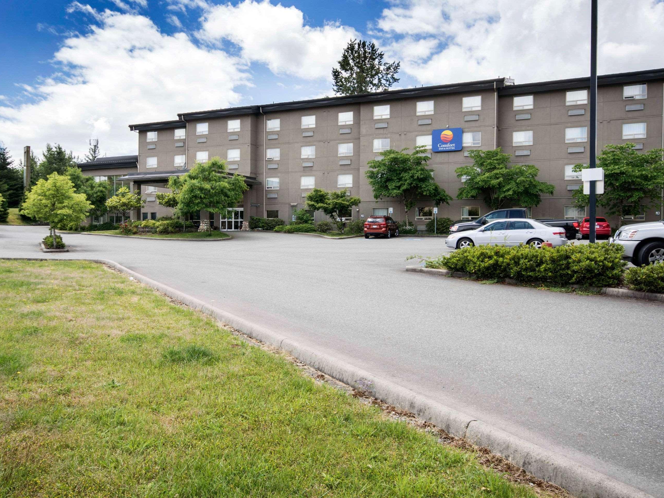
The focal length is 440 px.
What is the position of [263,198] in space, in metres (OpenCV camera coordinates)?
(-7.37, -5.50, 47.40)

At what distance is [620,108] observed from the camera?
1444 inches

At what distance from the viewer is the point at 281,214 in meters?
46.7

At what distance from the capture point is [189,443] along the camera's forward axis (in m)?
3.00

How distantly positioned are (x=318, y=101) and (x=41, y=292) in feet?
132

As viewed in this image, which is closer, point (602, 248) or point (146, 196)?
point (602, 248)

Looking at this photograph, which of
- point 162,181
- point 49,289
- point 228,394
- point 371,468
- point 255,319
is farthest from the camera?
point 162,181

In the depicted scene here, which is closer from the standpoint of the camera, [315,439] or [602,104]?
[315,439]

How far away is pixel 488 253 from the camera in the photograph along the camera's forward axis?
11369mm

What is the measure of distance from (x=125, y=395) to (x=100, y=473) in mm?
1166

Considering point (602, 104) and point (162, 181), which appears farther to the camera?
point (162, 181)

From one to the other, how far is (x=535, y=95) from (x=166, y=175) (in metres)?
34.8

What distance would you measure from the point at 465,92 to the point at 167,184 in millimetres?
29582

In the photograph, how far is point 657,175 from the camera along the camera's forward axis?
104 feet

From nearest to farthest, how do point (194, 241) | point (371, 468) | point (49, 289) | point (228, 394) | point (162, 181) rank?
1. point (371, 468)
2. point (228, 394)
3. point (49, 289)
4. point (194, 241)
5. point (162, 181)

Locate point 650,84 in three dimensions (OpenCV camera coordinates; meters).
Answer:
(26.15, -13.54, 36.03)

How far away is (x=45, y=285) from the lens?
9.43 m

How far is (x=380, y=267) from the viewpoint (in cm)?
1454

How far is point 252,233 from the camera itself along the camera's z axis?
39900 mm

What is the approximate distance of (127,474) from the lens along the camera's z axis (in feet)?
8.65

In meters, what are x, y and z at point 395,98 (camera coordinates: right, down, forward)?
(6.12, -14.39, 42.13)

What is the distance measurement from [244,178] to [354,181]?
10887 mm

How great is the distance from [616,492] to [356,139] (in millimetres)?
43847
